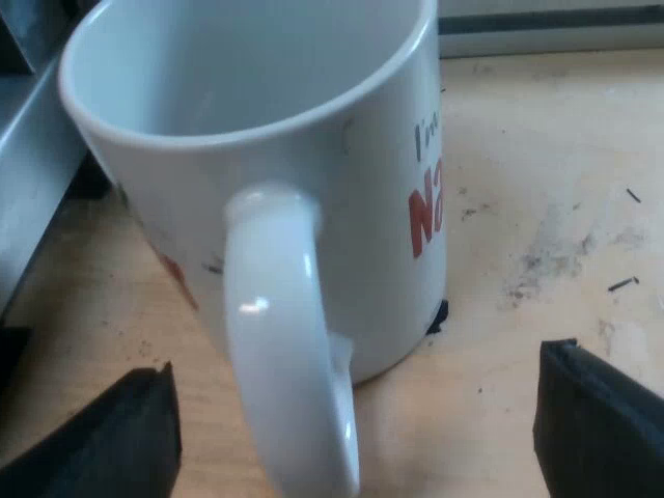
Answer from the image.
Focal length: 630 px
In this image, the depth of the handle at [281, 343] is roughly 0.105 m.
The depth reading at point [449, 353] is 0.188 m.
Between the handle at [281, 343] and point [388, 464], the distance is 0.080 m.
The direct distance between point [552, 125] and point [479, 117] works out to 0.027 m.
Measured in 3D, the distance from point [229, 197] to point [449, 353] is 0.094 m.
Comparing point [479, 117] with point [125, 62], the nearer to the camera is point [125, 62].
